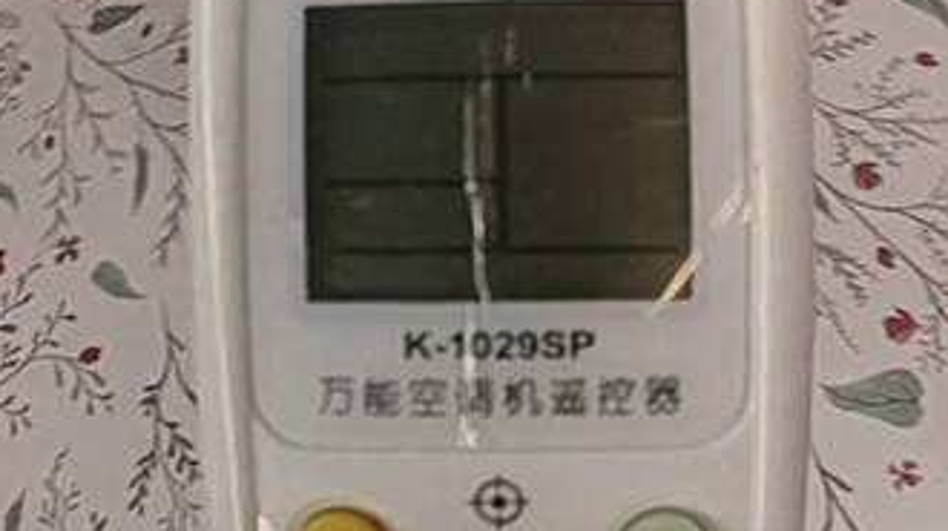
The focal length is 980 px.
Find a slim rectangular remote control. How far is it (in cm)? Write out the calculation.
Position in the image: (501, 219)
Endpoints: (200, 372), (809, 366)
Span in the image = sqrt((809 - 200)^2 + (372 - 366)^2) = 609 px
Actual span ≈ 4.7 cm
Depth = focal length * actual span / span in the image = 980 * 4.7 / 609 = 7.6 cm
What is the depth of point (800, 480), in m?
0.072
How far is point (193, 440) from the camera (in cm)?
34.9
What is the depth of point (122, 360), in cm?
37.2
